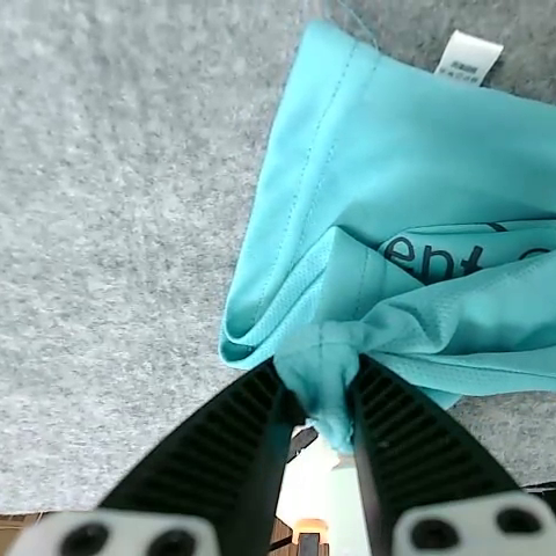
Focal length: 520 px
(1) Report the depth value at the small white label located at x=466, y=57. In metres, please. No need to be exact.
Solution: 0.13
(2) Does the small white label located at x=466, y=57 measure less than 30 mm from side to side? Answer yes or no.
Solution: yes
